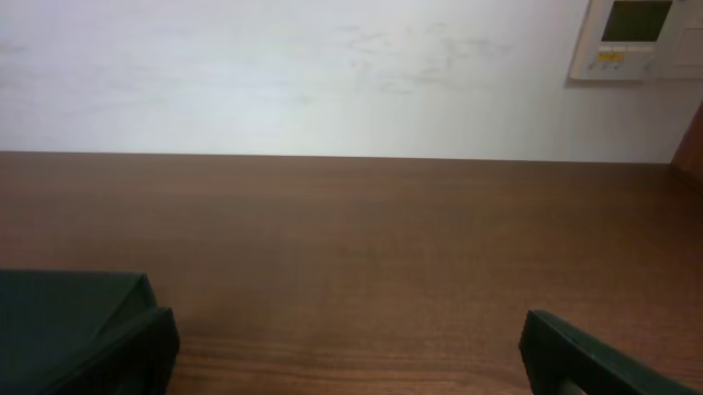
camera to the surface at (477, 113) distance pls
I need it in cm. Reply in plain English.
58.7 cm or so.
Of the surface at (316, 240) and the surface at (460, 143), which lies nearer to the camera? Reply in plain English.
I'd say the surface at (316, 240).
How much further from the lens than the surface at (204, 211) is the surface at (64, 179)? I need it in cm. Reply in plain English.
Around 7.5 cm, I think.
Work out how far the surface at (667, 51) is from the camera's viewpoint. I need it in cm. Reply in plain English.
Roughly 51.6 cm.
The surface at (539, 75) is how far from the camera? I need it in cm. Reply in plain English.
55.3 cm or so.
